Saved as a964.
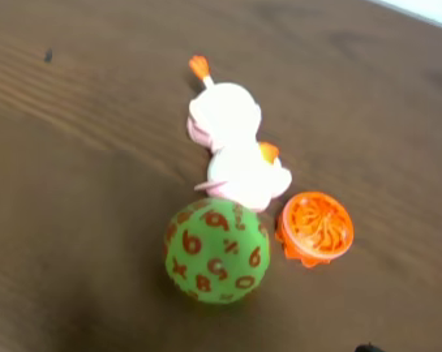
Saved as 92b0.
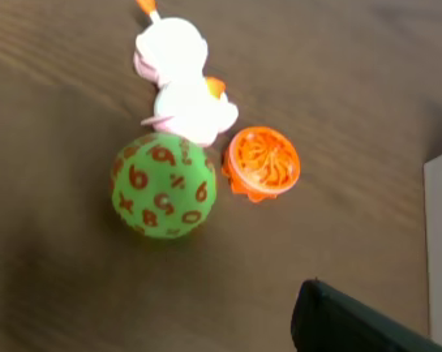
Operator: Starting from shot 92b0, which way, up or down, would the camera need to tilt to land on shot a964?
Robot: Up.
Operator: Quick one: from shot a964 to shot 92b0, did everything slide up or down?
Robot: Up.
